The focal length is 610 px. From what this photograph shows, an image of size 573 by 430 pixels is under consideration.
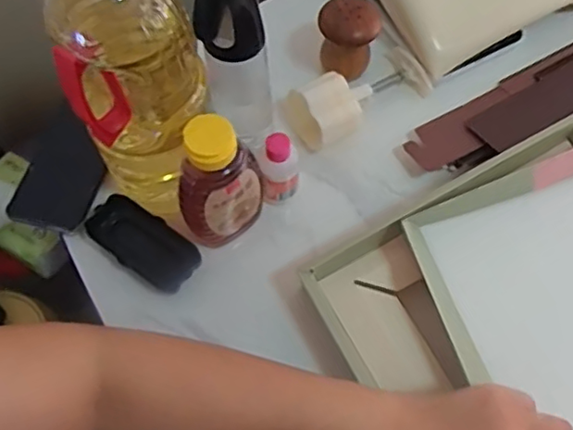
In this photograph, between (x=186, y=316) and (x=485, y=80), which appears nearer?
(x=186, y=316)

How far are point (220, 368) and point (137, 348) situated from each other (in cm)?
5.8

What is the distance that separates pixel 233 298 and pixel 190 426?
0.17m

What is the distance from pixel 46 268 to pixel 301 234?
321mm

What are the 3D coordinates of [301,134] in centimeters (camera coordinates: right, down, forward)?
(1.5, -8.2, 63.0)

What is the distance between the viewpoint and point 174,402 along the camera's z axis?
15.85 inches

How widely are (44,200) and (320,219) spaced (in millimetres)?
274

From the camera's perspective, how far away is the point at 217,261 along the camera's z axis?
58.2 cm

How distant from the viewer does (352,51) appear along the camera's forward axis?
621 mm

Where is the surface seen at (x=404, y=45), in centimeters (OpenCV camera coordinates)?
(12.9, -18.4, 66.7)

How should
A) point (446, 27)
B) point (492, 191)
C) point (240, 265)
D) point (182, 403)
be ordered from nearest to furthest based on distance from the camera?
point (182, 403)
point (492, 191)
point (240, 265)
point (446, 27)

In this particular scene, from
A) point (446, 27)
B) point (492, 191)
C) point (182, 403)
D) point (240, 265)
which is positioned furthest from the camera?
point (446, 27)

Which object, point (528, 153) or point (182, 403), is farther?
point (528, 153)

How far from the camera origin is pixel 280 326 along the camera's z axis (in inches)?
22.13

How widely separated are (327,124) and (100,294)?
272 mm

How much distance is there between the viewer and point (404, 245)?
54.6 centimetres

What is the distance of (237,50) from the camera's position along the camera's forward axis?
50.0cm

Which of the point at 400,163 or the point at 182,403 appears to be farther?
the point at 400,163

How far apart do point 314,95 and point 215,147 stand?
0.17 meters

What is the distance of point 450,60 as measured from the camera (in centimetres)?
64.3

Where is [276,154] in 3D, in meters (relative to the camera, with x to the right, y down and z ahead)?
(-0.009, -0.054, 0.544)

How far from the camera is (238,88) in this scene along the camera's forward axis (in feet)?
1.85

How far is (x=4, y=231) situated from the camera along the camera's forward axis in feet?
2.25
